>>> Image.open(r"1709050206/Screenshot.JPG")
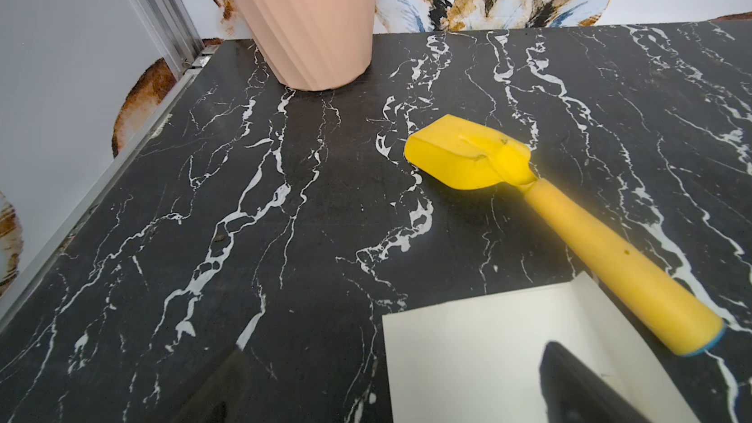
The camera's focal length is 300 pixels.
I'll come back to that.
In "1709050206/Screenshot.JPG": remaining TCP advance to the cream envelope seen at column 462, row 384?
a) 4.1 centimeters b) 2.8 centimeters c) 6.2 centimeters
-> b) 2.8 centimeters
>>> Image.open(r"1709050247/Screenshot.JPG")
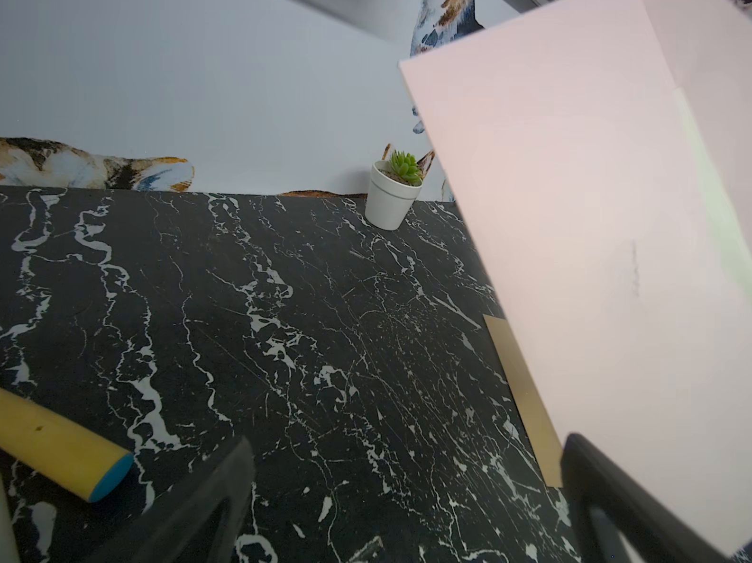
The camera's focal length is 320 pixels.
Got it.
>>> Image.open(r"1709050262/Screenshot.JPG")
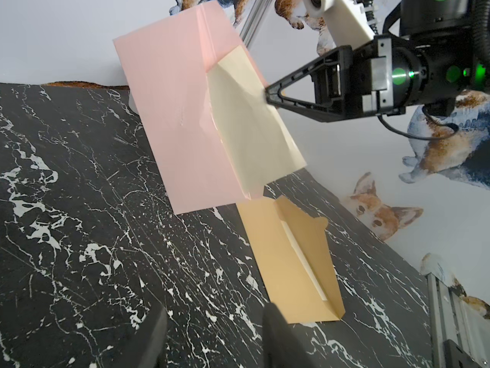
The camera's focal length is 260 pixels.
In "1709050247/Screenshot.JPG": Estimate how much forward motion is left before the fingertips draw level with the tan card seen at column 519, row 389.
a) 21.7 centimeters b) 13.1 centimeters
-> a) 21.7 centimeters
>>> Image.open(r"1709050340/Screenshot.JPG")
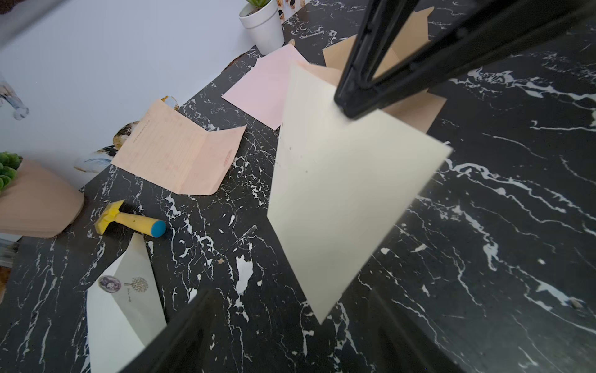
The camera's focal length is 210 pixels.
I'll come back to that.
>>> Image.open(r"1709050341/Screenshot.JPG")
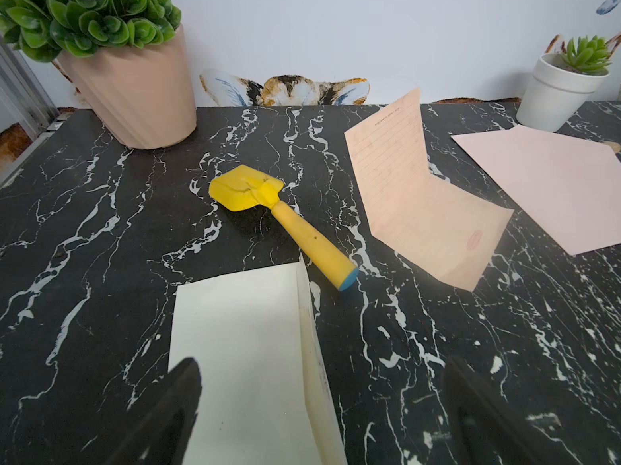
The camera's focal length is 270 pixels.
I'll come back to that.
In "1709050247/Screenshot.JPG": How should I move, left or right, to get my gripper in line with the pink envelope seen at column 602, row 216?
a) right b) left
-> a) right
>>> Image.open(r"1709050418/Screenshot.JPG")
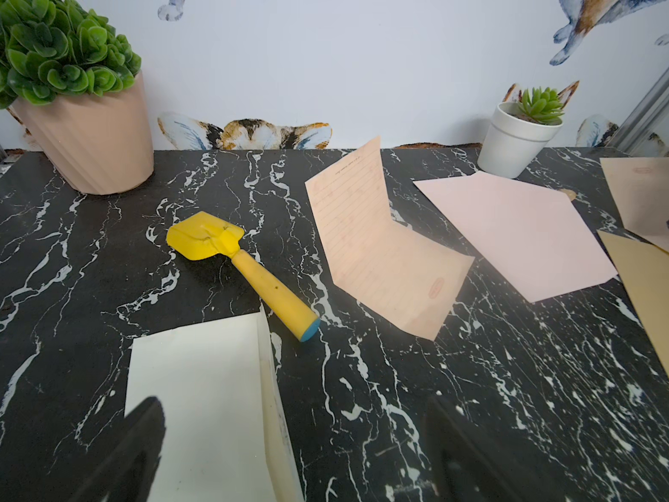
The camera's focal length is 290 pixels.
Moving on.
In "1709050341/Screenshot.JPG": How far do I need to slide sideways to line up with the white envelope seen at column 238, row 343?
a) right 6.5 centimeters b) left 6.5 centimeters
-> b) left 6.5 centimeters
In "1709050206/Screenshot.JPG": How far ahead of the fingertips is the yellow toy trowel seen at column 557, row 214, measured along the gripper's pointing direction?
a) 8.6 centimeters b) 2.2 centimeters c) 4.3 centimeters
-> a) 8.6 centimeters
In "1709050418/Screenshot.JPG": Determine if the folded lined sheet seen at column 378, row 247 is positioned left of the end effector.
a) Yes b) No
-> b) No
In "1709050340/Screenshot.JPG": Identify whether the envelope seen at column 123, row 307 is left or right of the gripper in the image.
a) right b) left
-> b) left
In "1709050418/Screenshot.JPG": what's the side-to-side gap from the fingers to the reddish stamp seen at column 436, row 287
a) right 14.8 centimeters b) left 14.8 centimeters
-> a) right 14.8 centimeters
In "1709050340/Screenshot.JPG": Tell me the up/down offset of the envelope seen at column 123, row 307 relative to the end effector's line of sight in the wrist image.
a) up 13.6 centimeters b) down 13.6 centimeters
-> b) down 13.6 centimeters
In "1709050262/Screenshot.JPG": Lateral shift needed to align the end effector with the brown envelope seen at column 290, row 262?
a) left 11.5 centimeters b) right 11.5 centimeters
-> b) right 11.5 centimeters
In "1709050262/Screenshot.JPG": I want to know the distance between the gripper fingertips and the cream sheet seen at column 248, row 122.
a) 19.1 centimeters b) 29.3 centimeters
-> a) 19.1 centimeters
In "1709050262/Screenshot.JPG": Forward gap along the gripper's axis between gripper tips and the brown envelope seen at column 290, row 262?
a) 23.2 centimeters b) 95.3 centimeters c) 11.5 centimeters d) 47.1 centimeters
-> a) 23.2 centimeters
